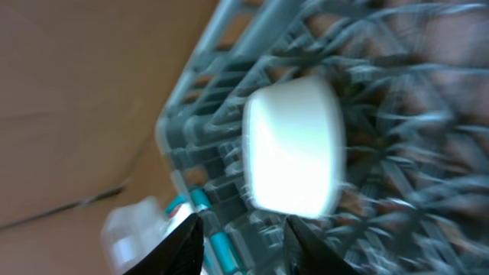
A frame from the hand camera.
1. Please say if the dish rack at (406, 182) is on the left or right of the tool.
Right
2. What's the along-axis gap between the gripper tips and the dish rack at (406, 182)?
Approximately 10.3 centimetres
